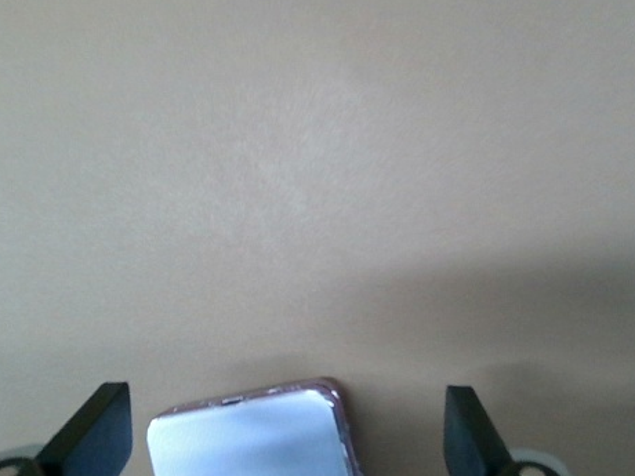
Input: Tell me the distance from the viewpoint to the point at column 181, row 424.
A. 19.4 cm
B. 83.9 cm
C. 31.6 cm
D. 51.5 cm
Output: A. 19.4 cm
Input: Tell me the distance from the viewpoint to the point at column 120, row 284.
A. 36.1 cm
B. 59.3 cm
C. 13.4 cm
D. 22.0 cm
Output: D. 22.0 cm
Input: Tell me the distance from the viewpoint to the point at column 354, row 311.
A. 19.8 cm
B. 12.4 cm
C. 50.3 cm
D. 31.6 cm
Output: A. 19.8 cm
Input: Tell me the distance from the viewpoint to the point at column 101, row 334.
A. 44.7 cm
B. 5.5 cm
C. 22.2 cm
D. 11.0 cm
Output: C. 22.2 cm
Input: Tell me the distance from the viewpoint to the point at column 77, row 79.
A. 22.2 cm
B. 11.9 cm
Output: A. 22.2 cm
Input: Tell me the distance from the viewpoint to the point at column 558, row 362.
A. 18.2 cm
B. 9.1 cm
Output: A. 18.2 cm
